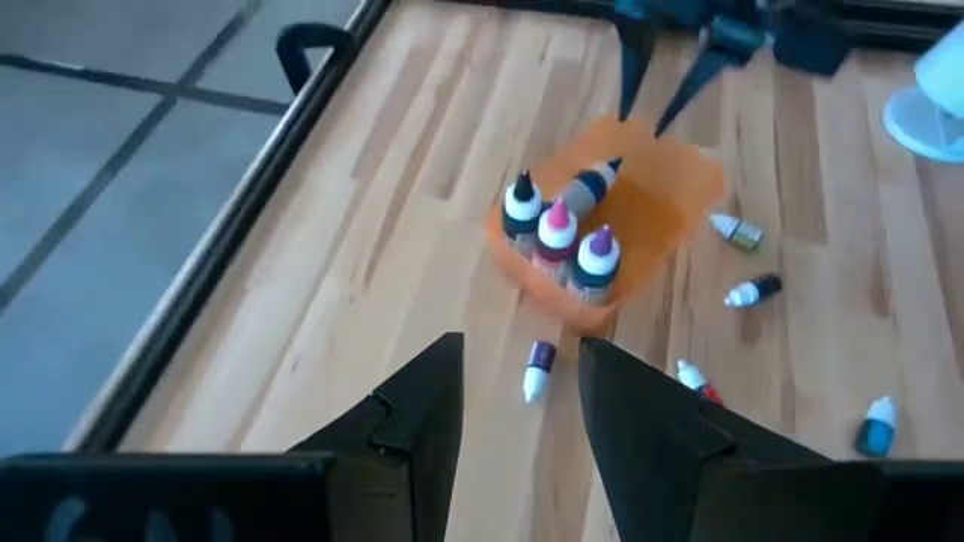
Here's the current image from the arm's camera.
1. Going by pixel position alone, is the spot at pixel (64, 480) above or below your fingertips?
below
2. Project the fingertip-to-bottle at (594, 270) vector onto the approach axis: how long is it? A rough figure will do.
23cm
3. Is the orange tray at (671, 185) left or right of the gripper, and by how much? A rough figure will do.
right: 18cm
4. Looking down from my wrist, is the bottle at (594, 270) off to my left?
no
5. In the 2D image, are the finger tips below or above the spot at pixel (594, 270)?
below
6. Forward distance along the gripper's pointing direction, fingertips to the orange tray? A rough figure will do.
40cm
